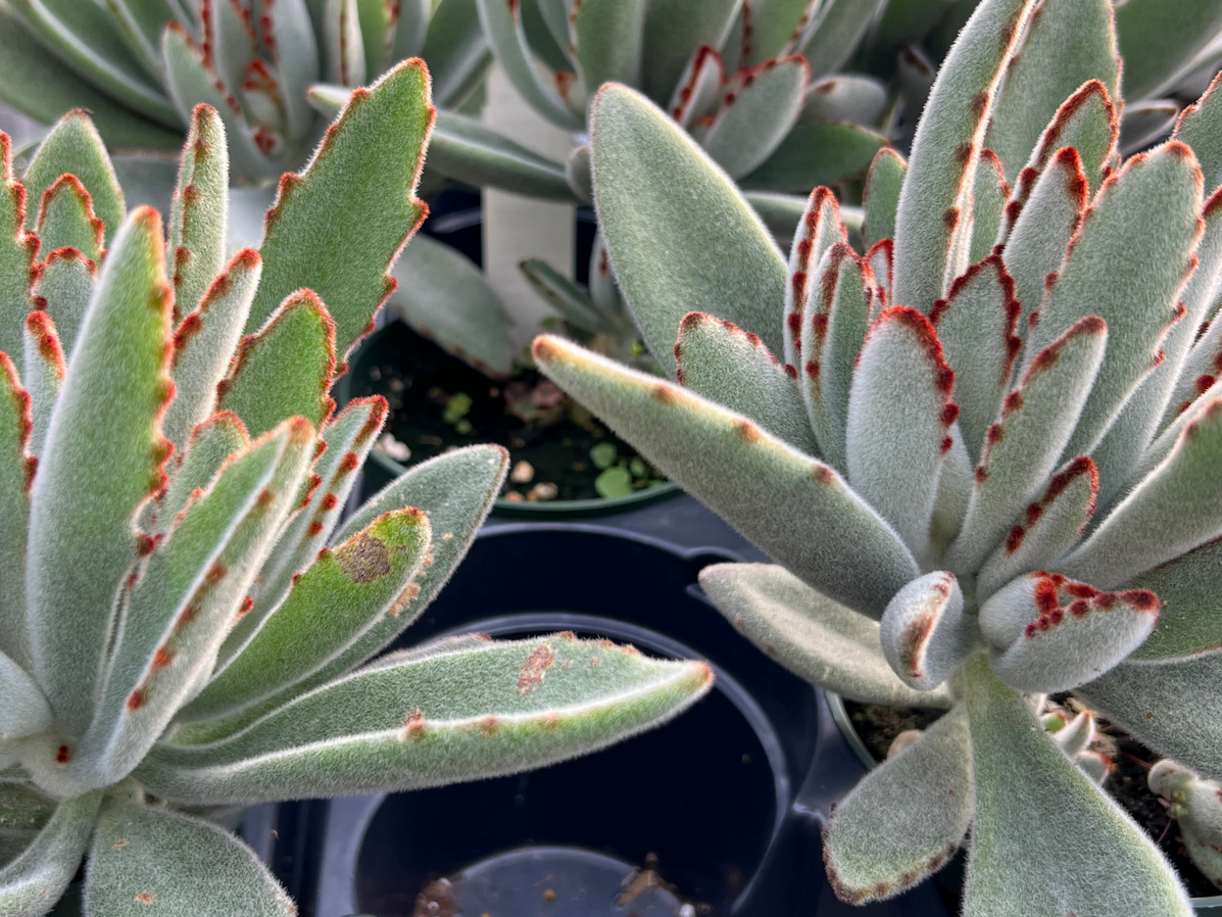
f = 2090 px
- If you measured straight from the green plastic pot at (500, 510) to point (213, 366) with a ruler, what would you get (mm)?
- roughly 170 mm
- Judge whether point (568, 855) lies more than 1000 mm away from the camera. Write 1 for yes and 0 for no.
- 0
- Estimate the camera's range to the green plastic pot at (500, 510). Answer in mm.
- roughly 560 mm
- Check: point (213, 366) nearer than 300 mm to camera? Write 1 for yes and 0 for no.
- 0
- From where this photo was taken, how far away is point (272, 457) (mm)?
- roughly 370 mm
- how far away is point (999, 873) from the camera in this shot
Answer in mm.
- roughly 414 mm
